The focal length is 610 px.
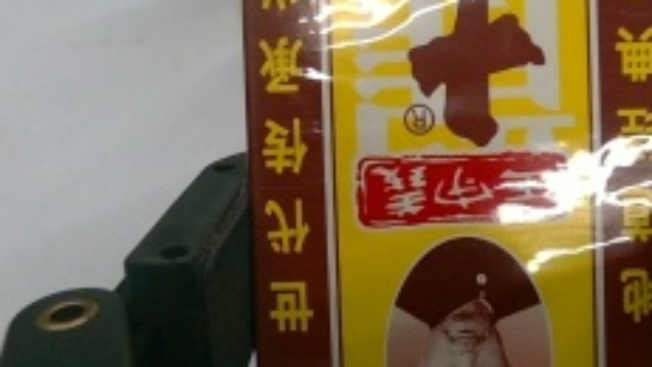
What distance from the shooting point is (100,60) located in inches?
10.96

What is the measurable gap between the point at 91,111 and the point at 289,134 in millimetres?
195

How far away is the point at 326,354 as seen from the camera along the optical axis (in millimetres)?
85

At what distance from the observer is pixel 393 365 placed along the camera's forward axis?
0.276 feet

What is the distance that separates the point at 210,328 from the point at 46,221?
0.557ft

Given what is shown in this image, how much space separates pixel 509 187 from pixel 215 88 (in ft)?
0.66

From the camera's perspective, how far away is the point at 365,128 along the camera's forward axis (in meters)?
0.08

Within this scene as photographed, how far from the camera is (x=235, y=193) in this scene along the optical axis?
86 mm

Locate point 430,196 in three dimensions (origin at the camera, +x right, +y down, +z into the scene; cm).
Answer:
(1.4, 0.2, 8.3)

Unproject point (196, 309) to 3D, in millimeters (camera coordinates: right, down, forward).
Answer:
(-14, 14, 70)

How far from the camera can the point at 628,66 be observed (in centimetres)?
7.9

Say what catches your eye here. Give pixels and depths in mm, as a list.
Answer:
- packet [461,162]: 82 mm

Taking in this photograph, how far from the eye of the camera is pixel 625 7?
0.258 ft

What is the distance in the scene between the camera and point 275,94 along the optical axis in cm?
8.4

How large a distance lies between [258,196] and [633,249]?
0.05 meters

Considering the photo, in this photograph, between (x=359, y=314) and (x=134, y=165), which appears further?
(x=134, y=165)
